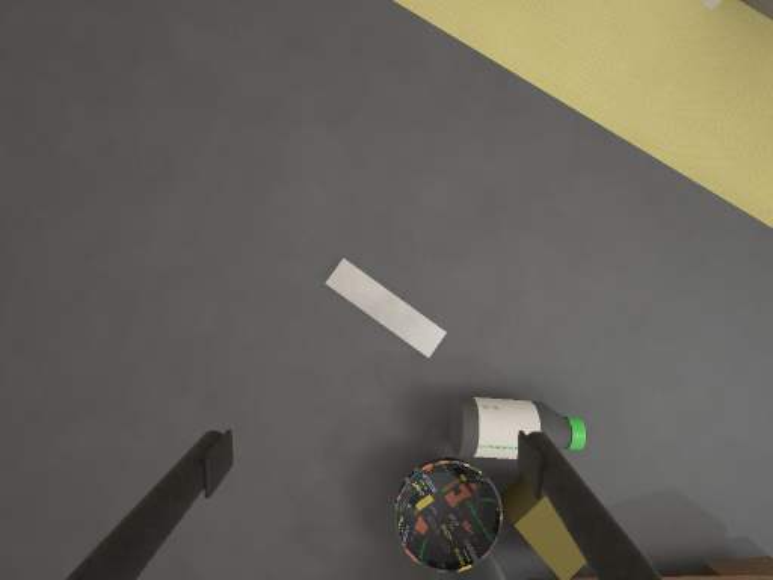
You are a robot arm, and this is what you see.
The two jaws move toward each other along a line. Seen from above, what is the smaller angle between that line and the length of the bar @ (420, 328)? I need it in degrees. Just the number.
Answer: 36
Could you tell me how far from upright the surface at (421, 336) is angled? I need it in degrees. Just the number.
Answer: 90
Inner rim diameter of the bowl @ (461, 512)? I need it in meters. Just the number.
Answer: 0.10
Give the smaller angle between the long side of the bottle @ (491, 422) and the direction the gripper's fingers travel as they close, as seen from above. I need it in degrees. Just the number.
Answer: 4
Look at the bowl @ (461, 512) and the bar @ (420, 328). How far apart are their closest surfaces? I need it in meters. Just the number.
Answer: 0.10
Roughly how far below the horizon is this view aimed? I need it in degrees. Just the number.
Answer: 86
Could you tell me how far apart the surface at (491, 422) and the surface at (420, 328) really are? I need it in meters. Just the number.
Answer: 0.11
